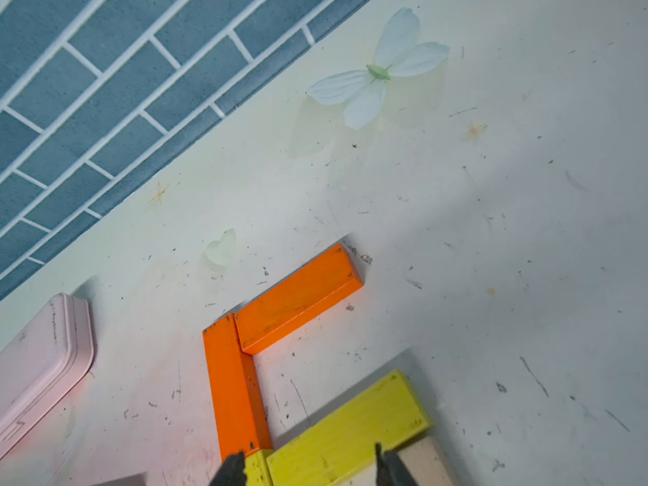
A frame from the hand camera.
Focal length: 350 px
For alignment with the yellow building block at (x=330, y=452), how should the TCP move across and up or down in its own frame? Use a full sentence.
The gripper should go 0.5 inches to the right and 3.0 inches down.
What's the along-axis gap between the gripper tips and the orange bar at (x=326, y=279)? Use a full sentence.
The approach depth from the fingertips to the orange bar at (x=326, y=279) is about 5.4 inches.
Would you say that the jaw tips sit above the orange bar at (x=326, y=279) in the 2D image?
No.
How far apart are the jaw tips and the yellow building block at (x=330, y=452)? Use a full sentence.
The gap between the jaw tips and the yellow building block at (x=330, y=452) is about 3.9 inches.
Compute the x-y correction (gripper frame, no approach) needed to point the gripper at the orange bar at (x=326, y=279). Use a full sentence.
Move the gripper 0.6 inches to the right and 0.8 inches down.
